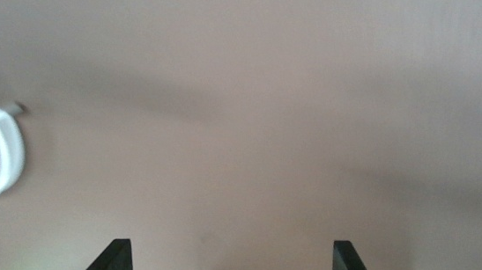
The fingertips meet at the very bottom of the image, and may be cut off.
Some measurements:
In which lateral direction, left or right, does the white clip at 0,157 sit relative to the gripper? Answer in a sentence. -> In this image, the white clip at 0,157 sits on the gripper's left.
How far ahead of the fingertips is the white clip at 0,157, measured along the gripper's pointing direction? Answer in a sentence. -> Along the tool axis, the white clip at 0,157 sits beyond the tool tip by 22.2 centimetres.
